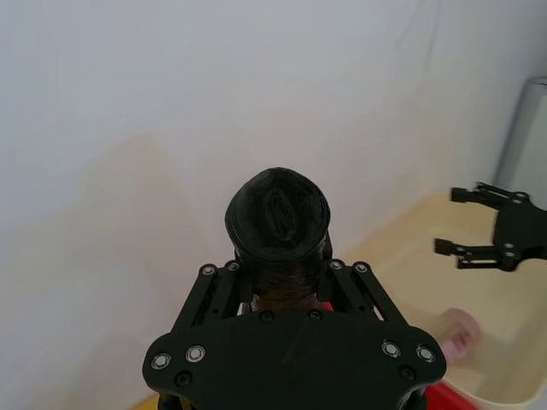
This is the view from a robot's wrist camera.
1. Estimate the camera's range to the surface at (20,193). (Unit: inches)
8.0 inches.
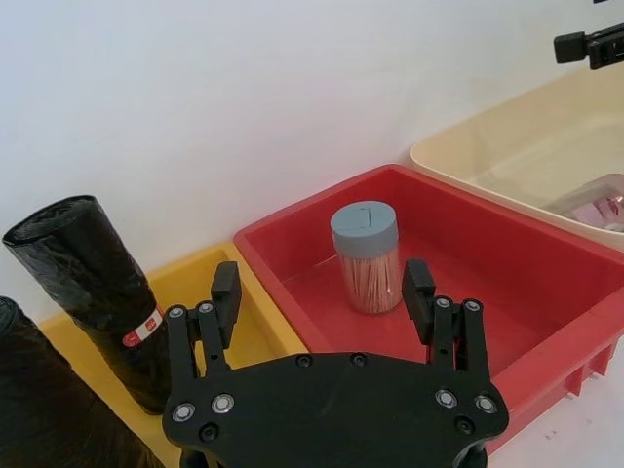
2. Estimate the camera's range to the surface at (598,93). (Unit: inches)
21.0 inches.
